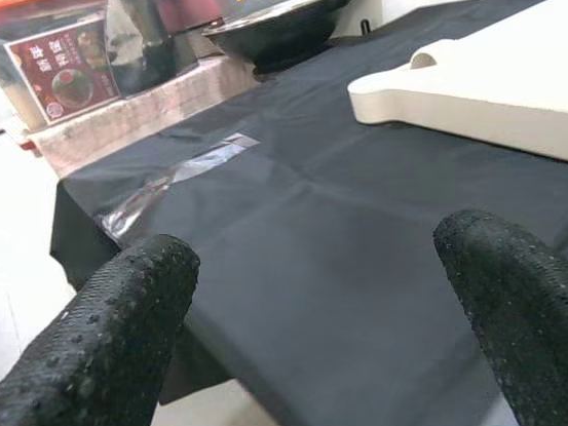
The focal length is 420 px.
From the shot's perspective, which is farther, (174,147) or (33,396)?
(174,147)

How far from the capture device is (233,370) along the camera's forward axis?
0.639 feet

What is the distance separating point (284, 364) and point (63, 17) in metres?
1.019

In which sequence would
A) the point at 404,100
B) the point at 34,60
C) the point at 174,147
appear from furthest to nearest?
the point at 34,60, the point at 174,147, the point at 404,100

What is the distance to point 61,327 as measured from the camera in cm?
6.4

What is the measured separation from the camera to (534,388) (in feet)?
0.228

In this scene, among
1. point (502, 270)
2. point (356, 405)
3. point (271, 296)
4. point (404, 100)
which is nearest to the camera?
point (502, 270)

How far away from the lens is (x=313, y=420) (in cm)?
15.9

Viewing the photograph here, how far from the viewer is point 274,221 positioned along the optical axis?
28.6cm

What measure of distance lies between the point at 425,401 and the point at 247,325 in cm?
9.3

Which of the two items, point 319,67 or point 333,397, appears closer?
point 333,397

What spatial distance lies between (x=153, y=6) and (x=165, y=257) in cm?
114.9

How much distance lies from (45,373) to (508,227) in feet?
0.272

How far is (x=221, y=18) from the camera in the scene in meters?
1.032

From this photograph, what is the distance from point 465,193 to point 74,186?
43.5cm

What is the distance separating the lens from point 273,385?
179 millimetres

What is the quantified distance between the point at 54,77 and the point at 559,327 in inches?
42.76

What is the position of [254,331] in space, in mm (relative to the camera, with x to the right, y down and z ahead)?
(-15, 58, 207)

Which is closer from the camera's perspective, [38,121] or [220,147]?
[220,147]

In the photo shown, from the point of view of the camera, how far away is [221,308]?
0.751 ft

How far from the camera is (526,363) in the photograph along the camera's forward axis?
71 mm

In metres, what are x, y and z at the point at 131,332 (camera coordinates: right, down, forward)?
(-0.025, 0.020, 0.070)

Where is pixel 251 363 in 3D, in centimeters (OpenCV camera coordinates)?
(-1.5, 6.9, 19.2)
